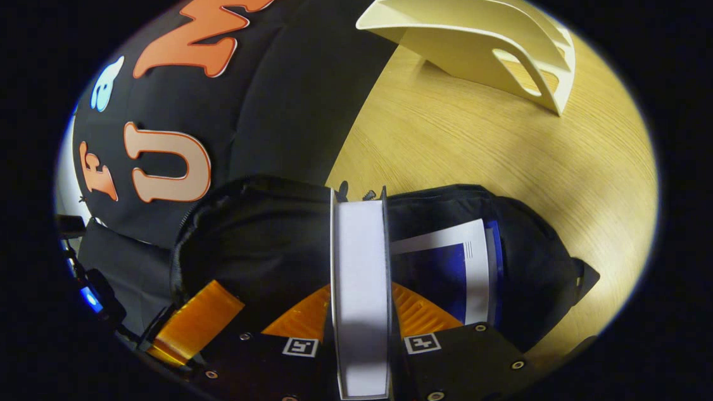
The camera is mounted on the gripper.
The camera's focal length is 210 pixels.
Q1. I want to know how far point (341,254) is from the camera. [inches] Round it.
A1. approximately 5 in

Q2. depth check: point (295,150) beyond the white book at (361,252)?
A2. yes

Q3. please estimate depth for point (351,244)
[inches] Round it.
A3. approximately 5 in

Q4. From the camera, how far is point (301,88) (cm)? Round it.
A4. approximately 40 cm

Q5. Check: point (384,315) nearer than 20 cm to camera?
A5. yes

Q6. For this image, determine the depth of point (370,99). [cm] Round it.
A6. approximately 48 cm

